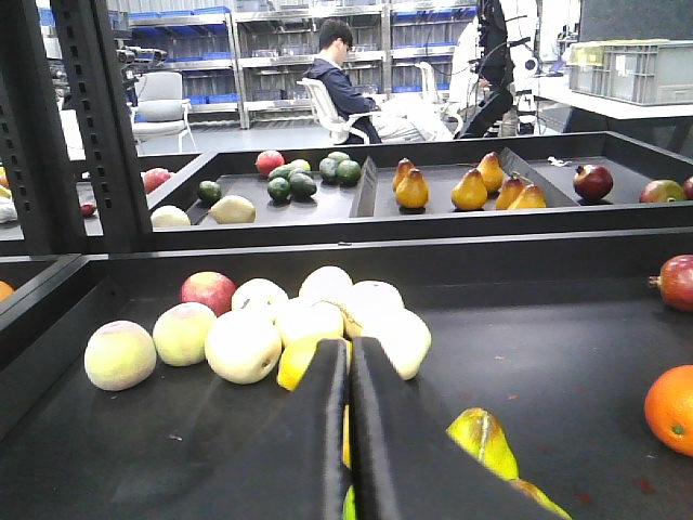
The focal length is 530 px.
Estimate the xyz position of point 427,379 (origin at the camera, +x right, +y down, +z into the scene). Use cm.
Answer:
(9.6, 15.4, 60.3)

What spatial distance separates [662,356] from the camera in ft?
2.026

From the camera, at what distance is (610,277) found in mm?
820

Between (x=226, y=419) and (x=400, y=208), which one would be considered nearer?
(x=226, y=419)

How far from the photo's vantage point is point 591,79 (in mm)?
2386

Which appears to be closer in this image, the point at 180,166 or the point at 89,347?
the point at 89,347

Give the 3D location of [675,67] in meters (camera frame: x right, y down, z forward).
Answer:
(1.184, -0.623, 1.911)

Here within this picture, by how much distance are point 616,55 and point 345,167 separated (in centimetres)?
141.7

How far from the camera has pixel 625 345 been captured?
0.646m

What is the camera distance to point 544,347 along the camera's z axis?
2.140 ft

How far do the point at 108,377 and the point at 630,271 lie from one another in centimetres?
73.3

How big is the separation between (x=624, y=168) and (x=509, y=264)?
79.8 centimetres

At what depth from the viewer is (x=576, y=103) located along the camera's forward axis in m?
2.289

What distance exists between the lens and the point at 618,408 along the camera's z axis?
539 mm

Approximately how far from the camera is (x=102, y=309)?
2.665ft

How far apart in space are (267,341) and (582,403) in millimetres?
336

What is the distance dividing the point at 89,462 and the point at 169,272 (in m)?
0.359

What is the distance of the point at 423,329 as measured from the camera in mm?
595

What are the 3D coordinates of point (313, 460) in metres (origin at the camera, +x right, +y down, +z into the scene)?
(-0.004, 0.029, 0.071)

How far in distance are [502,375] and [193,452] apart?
338mm

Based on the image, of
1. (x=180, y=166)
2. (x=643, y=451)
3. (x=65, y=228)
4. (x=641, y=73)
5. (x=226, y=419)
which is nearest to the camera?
(x=643, y=451)

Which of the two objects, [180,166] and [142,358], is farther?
[180,166]

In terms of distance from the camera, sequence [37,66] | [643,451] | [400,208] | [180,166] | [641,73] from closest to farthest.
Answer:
1. [643,451]
2. [37,66]
3. [400,208]
4. [180,166]
5. [641,73]
